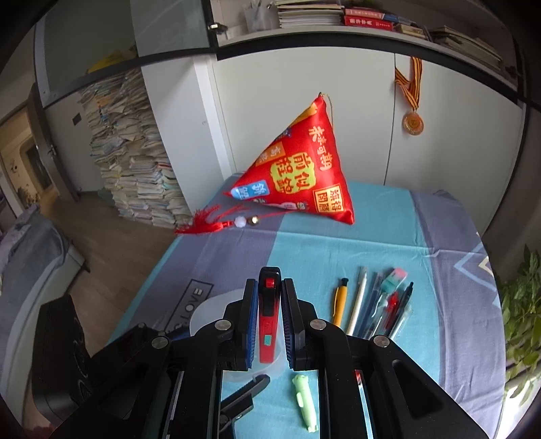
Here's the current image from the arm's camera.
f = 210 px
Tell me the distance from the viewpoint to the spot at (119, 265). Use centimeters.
about 104 cm
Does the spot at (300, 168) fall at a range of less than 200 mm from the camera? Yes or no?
no
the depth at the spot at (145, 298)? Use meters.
about 0.27 m
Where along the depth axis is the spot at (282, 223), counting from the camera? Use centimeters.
about 35 cm
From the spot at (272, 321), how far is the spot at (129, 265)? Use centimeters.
about 123 cm
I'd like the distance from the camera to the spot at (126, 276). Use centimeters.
about 97 cm
